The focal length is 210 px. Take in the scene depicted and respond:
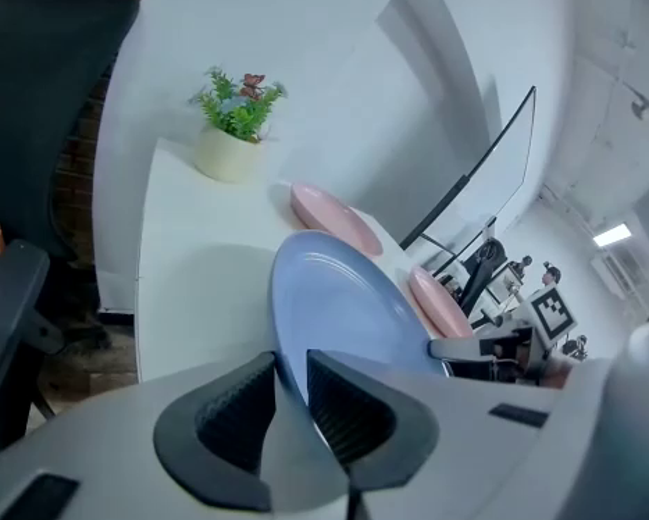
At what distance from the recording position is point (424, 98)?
757mm

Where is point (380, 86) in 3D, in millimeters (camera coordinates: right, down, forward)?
(227, -625, 636)

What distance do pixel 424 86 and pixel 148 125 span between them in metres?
1.010

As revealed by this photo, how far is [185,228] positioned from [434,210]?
0.976m

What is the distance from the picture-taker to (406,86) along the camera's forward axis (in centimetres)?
68.0

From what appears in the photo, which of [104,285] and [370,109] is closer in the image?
[104,285]

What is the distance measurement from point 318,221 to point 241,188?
0.152 m

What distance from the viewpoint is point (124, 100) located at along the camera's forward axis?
0.212 meters

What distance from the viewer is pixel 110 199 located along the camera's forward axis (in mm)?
311

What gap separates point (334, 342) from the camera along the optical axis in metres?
0.162

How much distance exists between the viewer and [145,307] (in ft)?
0.377

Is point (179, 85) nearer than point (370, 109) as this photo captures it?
Yes

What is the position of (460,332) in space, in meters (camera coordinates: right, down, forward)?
(0.380, 0.201, 0.535)

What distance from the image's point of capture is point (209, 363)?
4.91 inches

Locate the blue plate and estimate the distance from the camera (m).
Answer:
(346, 312), 0.196 m

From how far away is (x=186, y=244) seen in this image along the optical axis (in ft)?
0.600

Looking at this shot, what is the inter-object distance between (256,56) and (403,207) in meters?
1.216

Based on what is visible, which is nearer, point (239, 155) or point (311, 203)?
point (239, 155)
